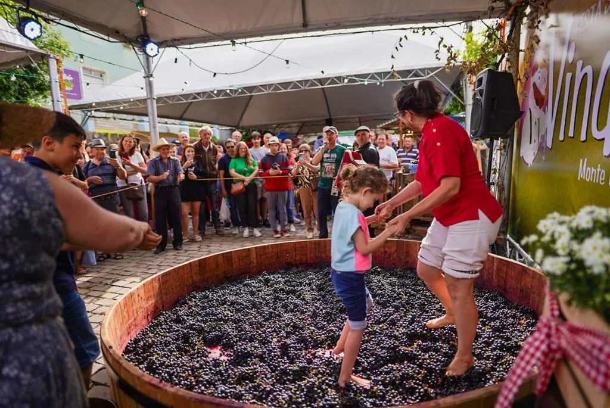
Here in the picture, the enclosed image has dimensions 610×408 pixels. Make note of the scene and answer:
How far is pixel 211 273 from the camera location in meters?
3.94

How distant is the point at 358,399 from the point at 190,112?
1526cm

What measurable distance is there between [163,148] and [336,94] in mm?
10764

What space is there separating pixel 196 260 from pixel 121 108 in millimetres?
12369

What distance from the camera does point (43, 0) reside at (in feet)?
14.9

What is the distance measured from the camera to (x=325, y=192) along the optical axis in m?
5.45

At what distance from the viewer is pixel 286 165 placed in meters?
6.81

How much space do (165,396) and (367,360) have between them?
1319 mm

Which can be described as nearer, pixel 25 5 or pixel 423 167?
pixel 423 167

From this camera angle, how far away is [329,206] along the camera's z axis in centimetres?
647

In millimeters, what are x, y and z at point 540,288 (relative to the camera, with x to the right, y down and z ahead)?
(1867, 672, 2973)

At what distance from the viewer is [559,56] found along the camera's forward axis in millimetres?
3418

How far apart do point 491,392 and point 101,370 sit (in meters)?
2.50

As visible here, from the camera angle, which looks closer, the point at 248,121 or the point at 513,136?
the point at 513,136

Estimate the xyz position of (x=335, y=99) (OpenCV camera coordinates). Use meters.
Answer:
(1.26, -4.38, 15.63)

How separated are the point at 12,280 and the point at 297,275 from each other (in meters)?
3.39

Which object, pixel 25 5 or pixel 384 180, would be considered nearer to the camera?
pixel 384 180

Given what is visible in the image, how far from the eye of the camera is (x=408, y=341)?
270 cm

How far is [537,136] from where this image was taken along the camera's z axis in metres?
3.95

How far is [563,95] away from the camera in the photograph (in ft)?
10.7

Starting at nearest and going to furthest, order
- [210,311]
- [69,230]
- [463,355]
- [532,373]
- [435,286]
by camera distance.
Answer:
[69,230] → [532,373] → [463,355] → [435,286] → [210,311]

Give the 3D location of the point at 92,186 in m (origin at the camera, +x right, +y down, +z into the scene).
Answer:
(-2.92, -0.24, 5.14)

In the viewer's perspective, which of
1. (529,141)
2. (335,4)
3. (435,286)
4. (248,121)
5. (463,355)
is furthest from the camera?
(248,121)
